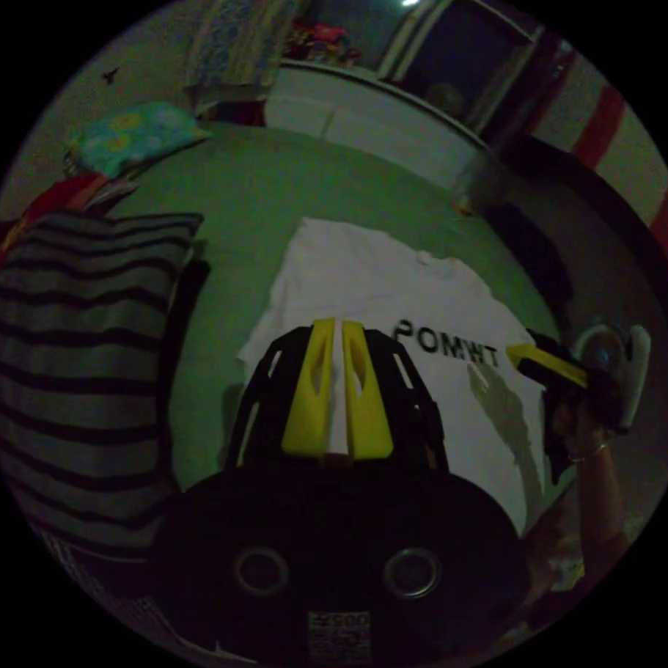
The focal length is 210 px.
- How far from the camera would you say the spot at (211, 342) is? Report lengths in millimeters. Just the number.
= 261
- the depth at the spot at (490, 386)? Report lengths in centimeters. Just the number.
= 36.1
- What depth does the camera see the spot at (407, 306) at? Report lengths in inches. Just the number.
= 15.5
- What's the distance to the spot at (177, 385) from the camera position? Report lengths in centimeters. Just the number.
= 22.2
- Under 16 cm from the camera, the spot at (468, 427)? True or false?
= false
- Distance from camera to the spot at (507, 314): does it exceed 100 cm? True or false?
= false
